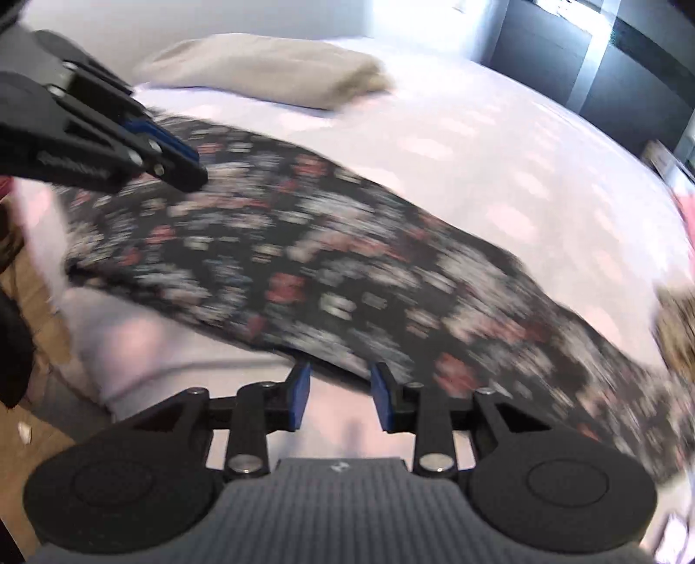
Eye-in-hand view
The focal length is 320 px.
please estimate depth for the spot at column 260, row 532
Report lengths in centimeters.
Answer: 3.9cm
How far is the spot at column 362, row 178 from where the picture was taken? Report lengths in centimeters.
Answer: 37.8cm
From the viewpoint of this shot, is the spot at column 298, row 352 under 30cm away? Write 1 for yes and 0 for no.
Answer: 1
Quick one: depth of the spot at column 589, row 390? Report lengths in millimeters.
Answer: 243mm
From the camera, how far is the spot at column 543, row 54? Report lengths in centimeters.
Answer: 146.4cm
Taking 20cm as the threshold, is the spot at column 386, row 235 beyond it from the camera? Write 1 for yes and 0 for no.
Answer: 1
